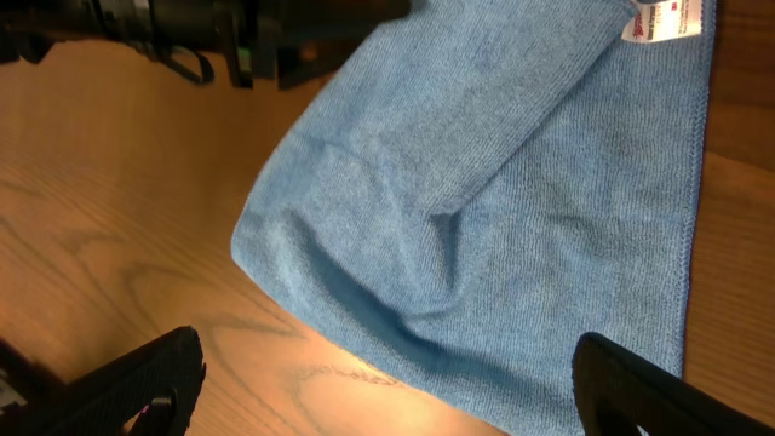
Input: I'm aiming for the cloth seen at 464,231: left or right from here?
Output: right
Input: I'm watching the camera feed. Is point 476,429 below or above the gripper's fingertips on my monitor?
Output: below
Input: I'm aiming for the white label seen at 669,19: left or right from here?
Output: right
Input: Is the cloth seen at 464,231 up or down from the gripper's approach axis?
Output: down
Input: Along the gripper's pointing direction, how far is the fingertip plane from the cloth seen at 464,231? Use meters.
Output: 0.151 meters
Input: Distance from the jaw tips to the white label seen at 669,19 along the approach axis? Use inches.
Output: 6.1 inches
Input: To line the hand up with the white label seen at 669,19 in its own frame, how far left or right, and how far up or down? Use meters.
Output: right by 0.147 meters, up by 0.080 meters
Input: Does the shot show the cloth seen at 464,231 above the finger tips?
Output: yes
